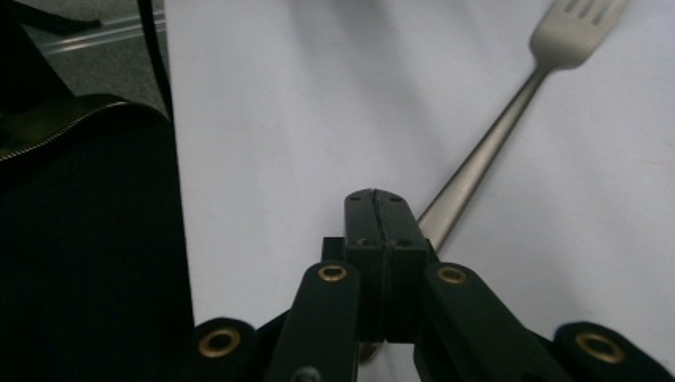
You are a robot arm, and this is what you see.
depth from camera for the fork near (511, 120)
[A] 12.8 centimetres [B] 8.1 centimetres
Answer: [A] 12.8 centimetres
Give the range difference of point (597, 118) relative to point (615, 268). Give it in cm.
Answer: 2.0 centimetres
Give the 3D distance separating point (228, 35) and the fork near (511, 120).
[A] 2.6 centimetres [B] 12.1 centimetres [C] 5.6 centimetres
Answer: [B] 12.1 centimetres
Which has more distance from the camera: point (228, 35) or point (187, 172)?
[A] point (228, 35) [B] point (187, 172)
Answer: [A] point (228, 35)
Judging from the image, how far is point (615, 268) from point (370, 145)?
[A] 89.6 centimetres [B] 8.8 centimetres [C] 41.3 centimetres [D] 19.1 centimetres
Answer: [B] 8.8 centimetres
How far off is point (370, 145) from whoever took this picture?
[A] 27.3 centimetres [B] 5.9 centimetres [C] 12.7 centimetres
Answer: [C] 12.7 centimetres
distance from camera to point (214, 236)?
[A] 11.6 centimetres [B] 24.7 centimetres
Answer: [A] 11.6 centimetres
